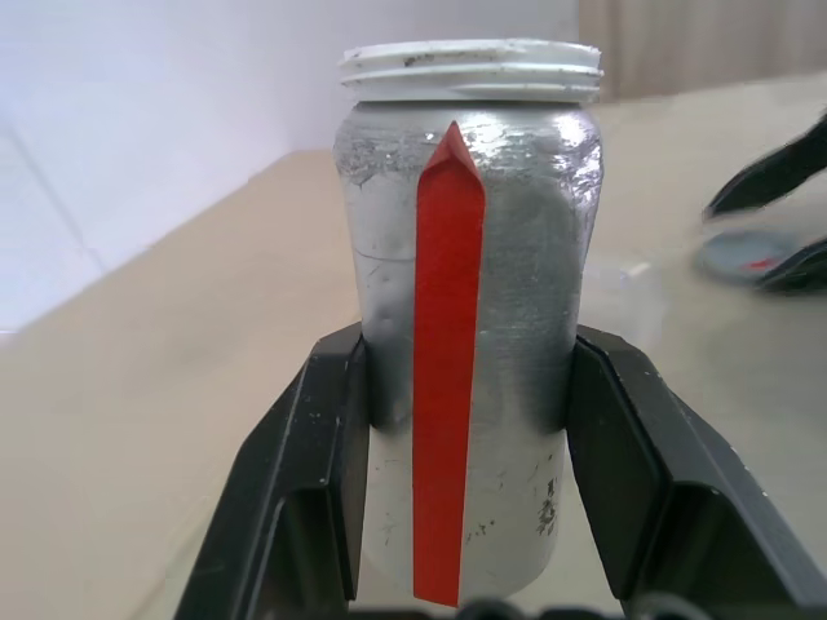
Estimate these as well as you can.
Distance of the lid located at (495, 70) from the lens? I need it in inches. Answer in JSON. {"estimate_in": 2.6}
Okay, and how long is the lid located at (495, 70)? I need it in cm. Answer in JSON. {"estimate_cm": 3.7}
